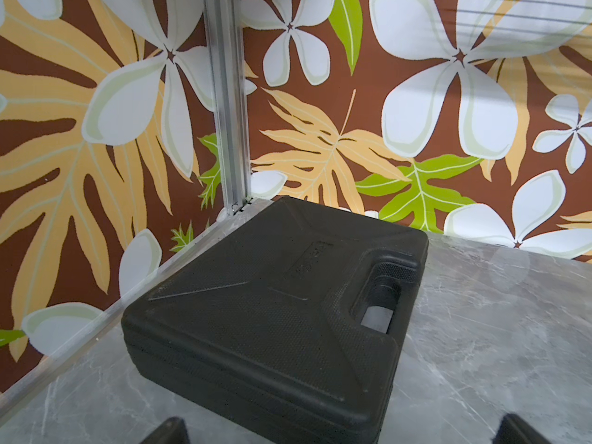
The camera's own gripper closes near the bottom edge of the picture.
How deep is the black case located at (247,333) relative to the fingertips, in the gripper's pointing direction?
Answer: 10.0 cm in the pointing direction.
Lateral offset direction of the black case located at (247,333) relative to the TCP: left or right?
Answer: Left, judging by the image.
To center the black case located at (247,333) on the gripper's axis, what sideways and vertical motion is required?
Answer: The gripper should go 6.1 cm left and 4.7 cm down.
